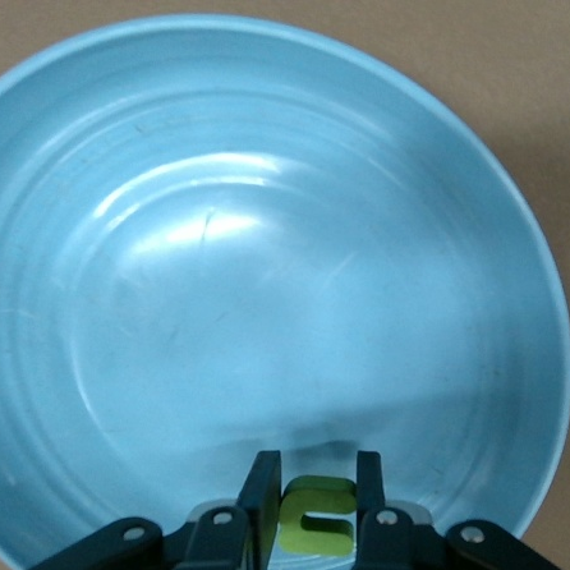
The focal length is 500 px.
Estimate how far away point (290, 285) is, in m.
0.155
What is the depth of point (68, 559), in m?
0.101
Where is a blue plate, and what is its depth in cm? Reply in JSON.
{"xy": [223, 243], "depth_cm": 15.3}
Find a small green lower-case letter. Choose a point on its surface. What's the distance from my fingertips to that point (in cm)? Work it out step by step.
Where the fingertips would meet: pixel (316, 499), depth: about 16.4 cm
Small green lower-case letter: pixel (306, 533), depth: about 14.9 cm
Forward = object depth - fingertip depth = 14.9 - 16.4 = -1.5 cm
Right of the fingertips: about -0.2 cm
Down from the fingertips: about 0.4 cm
Total distance = sqrt(forward^2 + right^2 + down^2) = sqrt((-1.5)^2 + (-0.2)^2 + 0.4^2) = 1.6 cm
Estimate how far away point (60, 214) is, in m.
0.152
